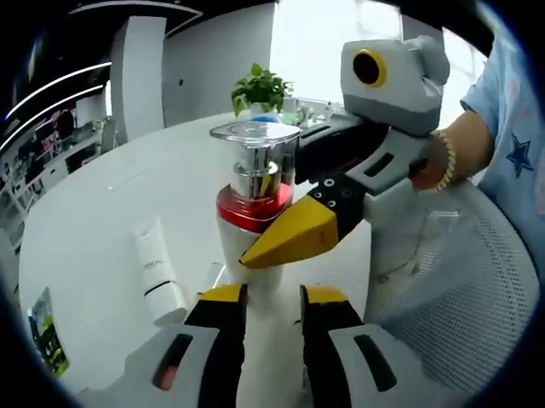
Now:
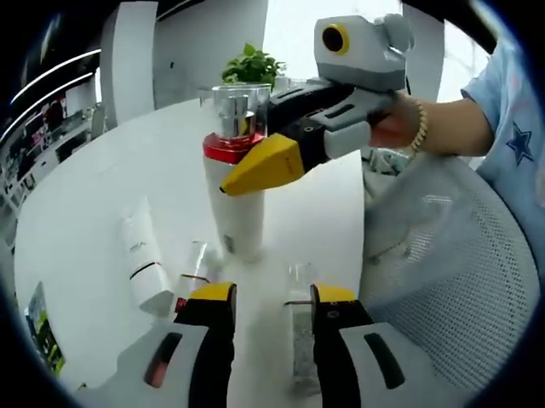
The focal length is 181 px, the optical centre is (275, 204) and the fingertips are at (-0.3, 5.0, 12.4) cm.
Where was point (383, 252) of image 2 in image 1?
[393, 271]
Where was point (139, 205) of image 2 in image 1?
[152, 225]
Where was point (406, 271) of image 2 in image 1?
[413, 287]
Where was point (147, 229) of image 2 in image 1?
[162, 248]
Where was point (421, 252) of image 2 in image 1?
[428, 267]
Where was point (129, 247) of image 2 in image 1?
[143, 264]
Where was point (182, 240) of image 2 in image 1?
[198, 262]
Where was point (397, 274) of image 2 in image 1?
[404, 291]
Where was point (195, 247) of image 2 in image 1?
[214, 268]
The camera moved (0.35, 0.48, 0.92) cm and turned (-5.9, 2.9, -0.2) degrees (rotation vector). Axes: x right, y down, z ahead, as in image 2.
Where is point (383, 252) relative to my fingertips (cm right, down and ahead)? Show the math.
Match in image 1: (393, 271)
Lens distortion: too large to triangulate
Depth by eye ~ 19.3 cm
Right of the camera ~ 13.6 cm
Down from the camera ~ 6.1 cm
From the fingertips = (right, down, depth) - fingertips = (13.6, 6.1, 19.3) - (-0.3, 5.0, 12.4) = (13.9, 1.1, 6.9) cm
If I closed now, would that point be between the fingertips? no
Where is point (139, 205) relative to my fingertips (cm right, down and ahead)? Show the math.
Match in image 1: (152, 225)
Lens distortion: too large to triangulate
Depth by eye ~ 22.5 cm
Right of the camera ~ -21.4 cm
Down from the camera ~ 0.2 cm
From the fingertips = (right, down, depth) - fingertips = (-21.4, 0.2, 22.5) - (-0.3, 5.0, 12.4) = (-21.1, -4.8, 10.1) cm
If I closed now, would that point be between the fingertips? no
